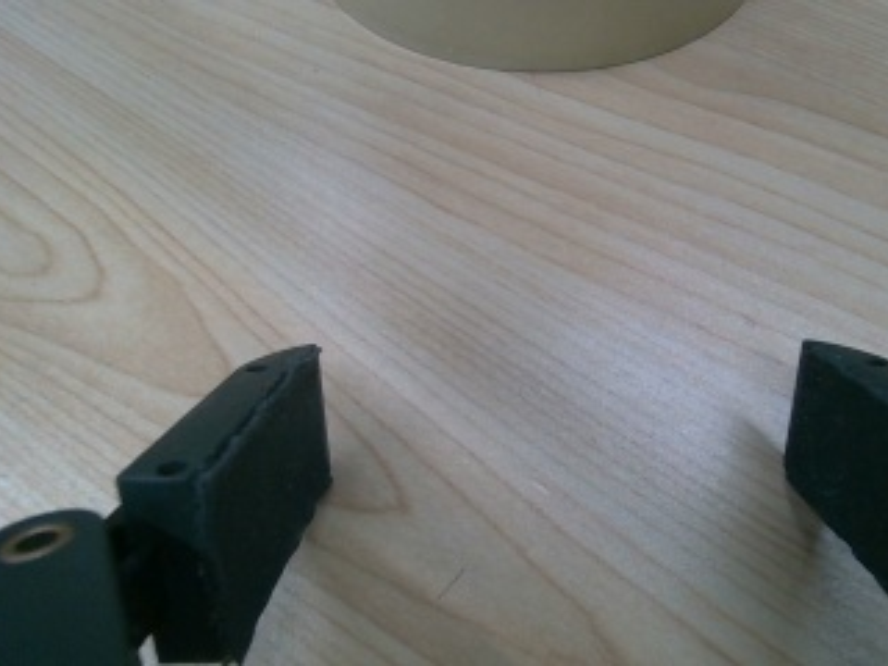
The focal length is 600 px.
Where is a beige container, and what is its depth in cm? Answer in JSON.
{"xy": [539, 34], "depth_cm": 14.1}
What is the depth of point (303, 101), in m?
0.145
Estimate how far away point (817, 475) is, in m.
0.083
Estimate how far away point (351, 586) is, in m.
0.092
